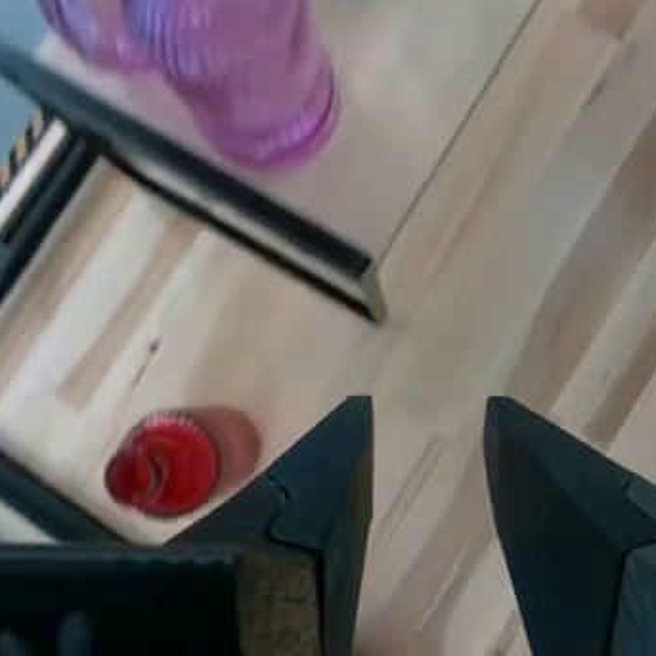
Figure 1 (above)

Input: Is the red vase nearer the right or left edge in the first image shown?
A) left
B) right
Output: A
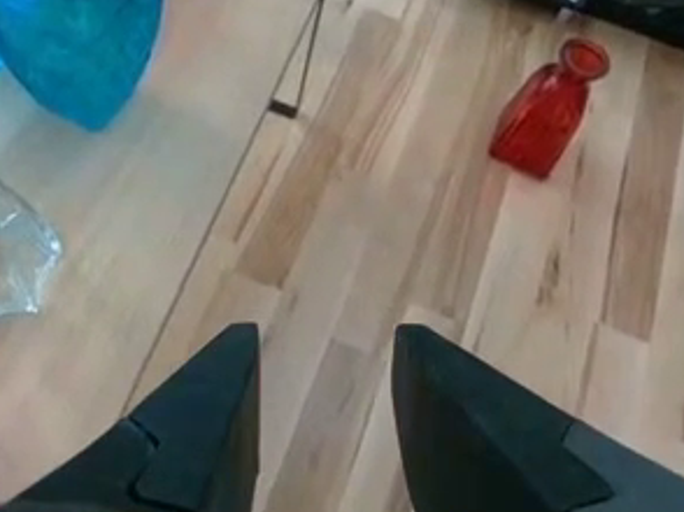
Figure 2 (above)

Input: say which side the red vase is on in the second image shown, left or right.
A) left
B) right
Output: B
